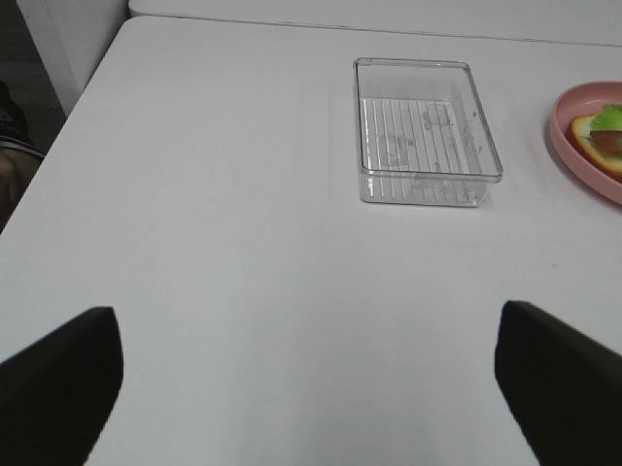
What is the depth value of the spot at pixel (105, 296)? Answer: The spot at pixel (105, 296) sits about 0.396 m away.
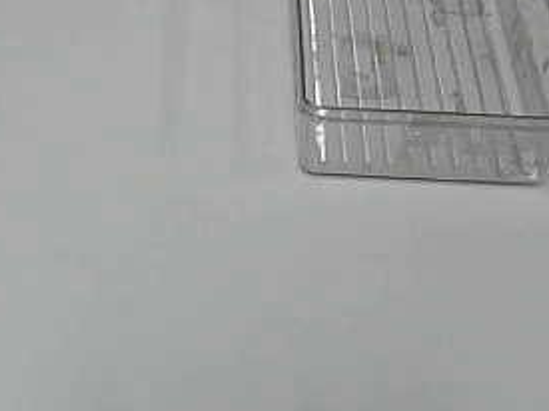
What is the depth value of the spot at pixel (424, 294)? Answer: The spot at pixel (424, 294) sits about 0.444 m away.
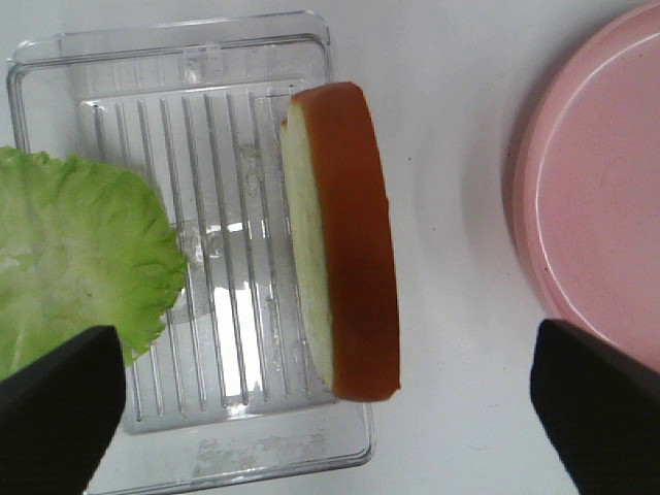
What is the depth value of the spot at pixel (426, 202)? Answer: The spot at pixel (426, 202) sits about 0.271 m away.
